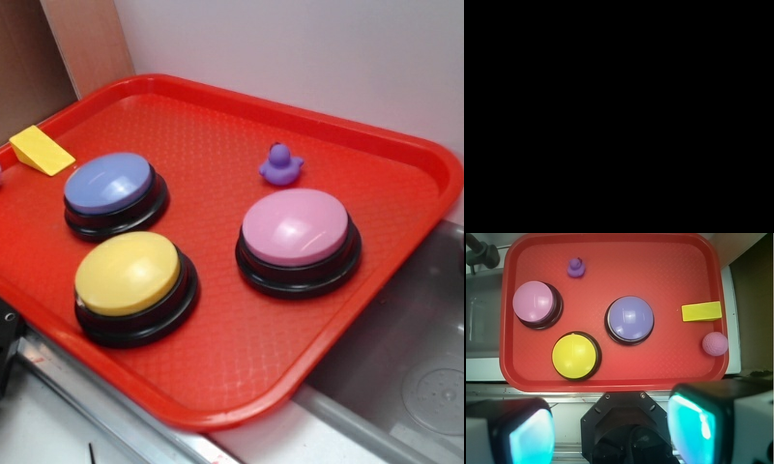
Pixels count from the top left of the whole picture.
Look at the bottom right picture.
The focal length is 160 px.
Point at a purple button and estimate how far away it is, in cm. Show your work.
Pixel: (630, 320)
Edges: (630, 295), (630, 342)
Apparent size = 342 - 295 = 47 px
Actual size ~ 7.8 cm
Distance from the camera = focal length * actual size / apparent size = 160 * 7.8 / 47 = 26.6 cm
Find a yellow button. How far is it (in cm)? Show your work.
Pixel: (575, 356)
Edges: (554, 346), (594, 366)
Apparent size = sqrt((594 - 554)**2 + (366 - 346)**2) = 45 px
Actual size ~ 7.1 cm
Distance from the camera = focal length * actual size / apparent size = 160 * 7.1 / 45 = 25.2 cm
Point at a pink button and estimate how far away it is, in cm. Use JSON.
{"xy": [534, 303], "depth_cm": 25.8}
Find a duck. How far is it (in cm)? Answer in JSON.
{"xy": [576, 267], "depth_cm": 27.6}
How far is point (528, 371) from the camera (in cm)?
28.3
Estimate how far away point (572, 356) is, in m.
0.25
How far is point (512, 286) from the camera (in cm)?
28.8
